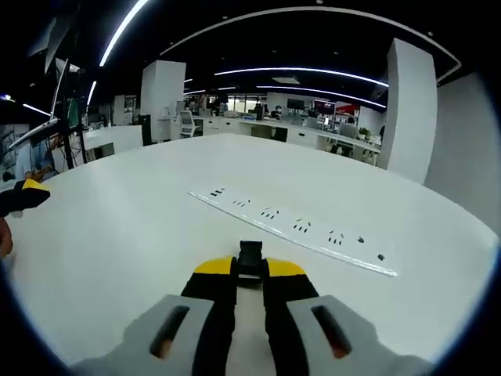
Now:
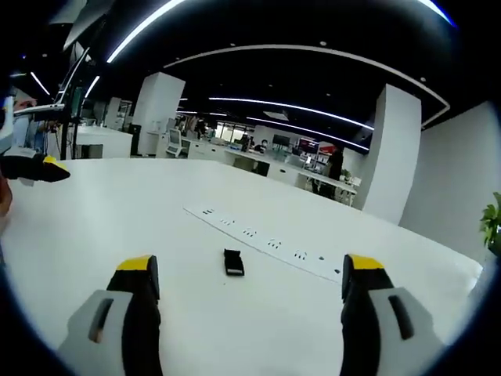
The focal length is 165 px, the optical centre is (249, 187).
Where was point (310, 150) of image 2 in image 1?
[326, 111]
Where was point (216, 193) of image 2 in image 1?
[228, 168]
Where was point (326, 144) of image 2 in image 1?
[341, 104]
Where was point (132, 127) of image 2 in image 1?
[142, 118]
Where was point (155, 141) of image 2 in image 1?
[167, 126]
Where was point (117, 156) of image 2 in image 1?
[129, 150]
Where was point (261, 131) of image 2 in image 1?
[274, 98]
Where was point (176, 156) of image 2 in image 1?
[191, 136]
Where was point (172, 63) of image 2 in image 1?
[168, 48]
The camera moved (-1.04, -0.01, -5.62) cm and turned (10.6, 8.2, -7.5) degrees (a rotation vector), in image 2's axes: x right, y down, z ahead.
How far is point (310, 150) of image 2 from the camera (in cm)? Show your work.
Same point in image 1: (326, 111)
Lens distortion: too large to triangulate
Estimated depth ≈ 470.1 cm
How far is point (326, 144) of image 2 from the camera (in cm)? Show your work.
Same point in image 1: (341, 104)
Lens distortion: too large to triangulate
Estimated depth ≈ 463.0 cm
